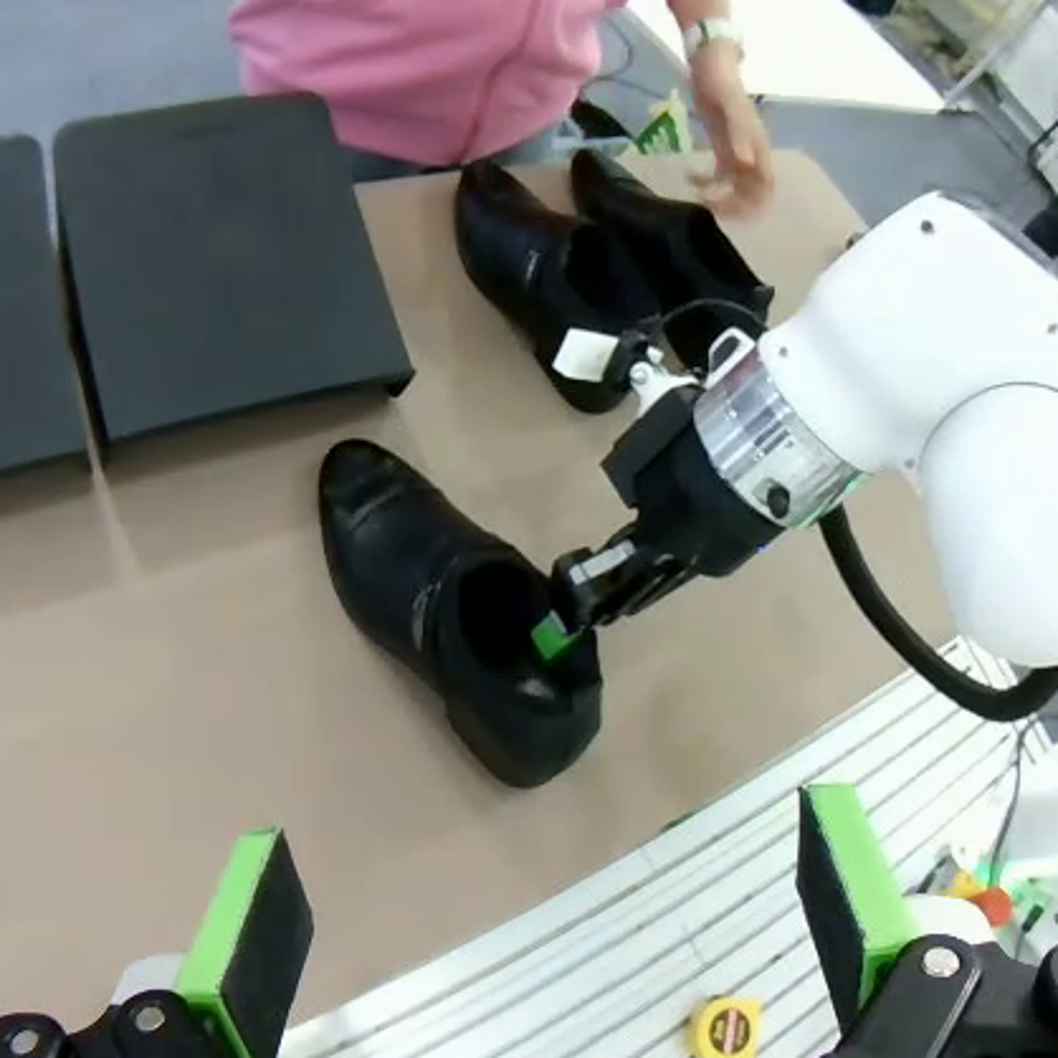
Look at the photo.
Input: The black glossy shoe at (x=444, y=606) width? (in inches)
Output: 3.9 in
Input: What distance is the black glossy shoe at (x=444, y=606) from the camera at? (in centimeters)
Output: 52.1 cm
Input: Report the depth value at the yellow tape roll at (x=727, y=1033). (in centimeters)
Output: 67.4 cm
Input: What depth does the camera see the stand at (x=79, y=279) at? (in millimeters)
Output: 534 mm
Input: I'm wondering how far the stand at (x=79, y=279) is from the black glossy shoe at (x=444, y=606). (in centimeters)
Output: 32.4 cm
